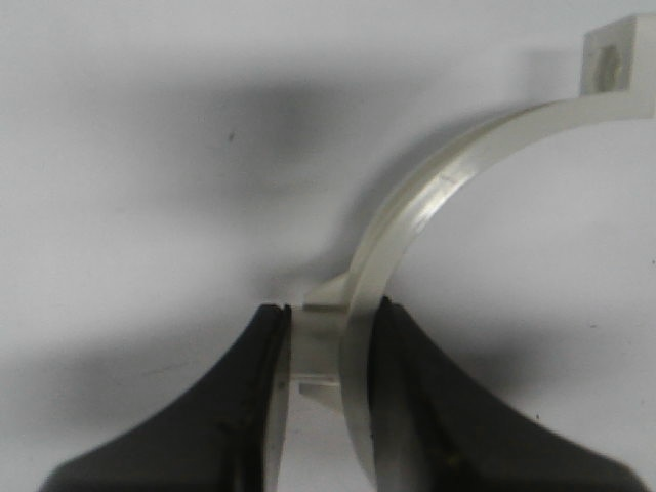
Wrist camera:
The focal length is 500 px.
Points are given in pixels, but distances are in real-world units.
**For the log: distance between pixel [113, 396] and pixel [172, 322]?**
2.5 cm

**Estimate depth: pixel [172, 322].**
13.7 cm

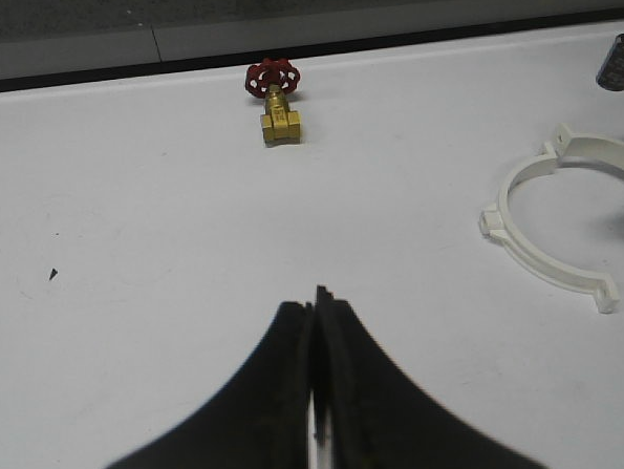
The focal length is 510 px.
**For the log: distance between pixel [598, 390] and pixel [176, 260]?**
29.9 cm

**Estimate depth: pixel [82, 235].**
40.6 cm

